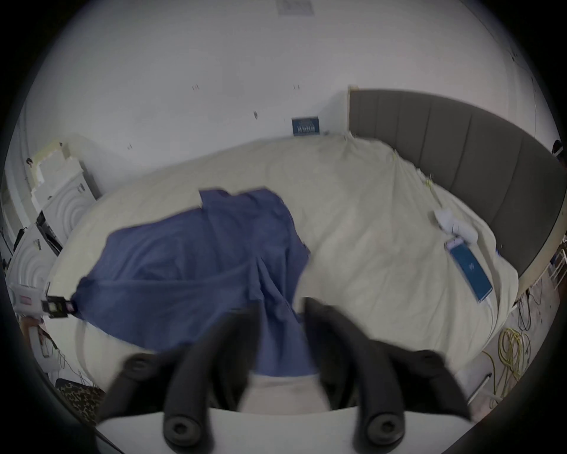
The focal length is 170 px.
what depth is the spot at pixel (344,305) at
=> About 0.213 m
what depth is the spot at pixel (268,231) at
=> About 0.332 m
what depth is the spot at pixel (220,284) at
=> About 0.249 m
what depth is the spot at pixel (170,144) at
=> About 0.895 m
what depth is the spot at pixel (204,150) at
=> About 0.978 m
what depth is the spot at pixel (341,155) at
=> About 0.576 m
